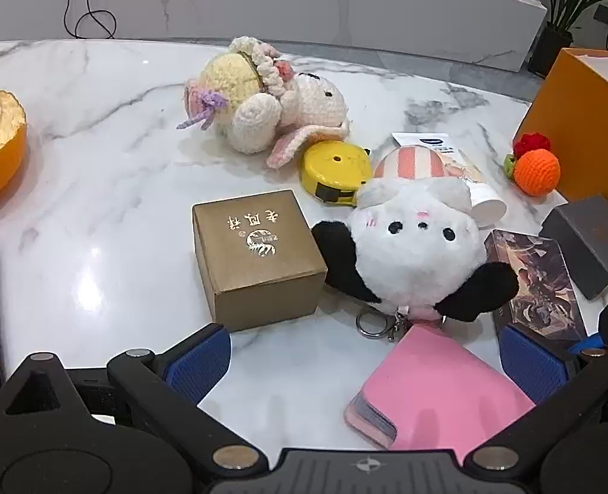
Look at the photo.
<question>Could you estimate how far the yellow tape measure seen at (334, 171) is from the camera?</question>
<answer>Maybe 300 mm.</answer>
<question>how about the crocheted doll seen at (266, 102), is it farther than 650 mm from the camera
Return a boolean.</question>
<answer>false</answer>
<question>Figure out whether the surface at (288, 13) or the gold box seen at (257, 257) is nearer the camera.</question>
<answer>The gold box seen at (257, 257) is closer to the camera.</answer>
<question>Find the distance between the surface at (515, 237) and the camera.</question>
<answer>About 278 mm.</answer>
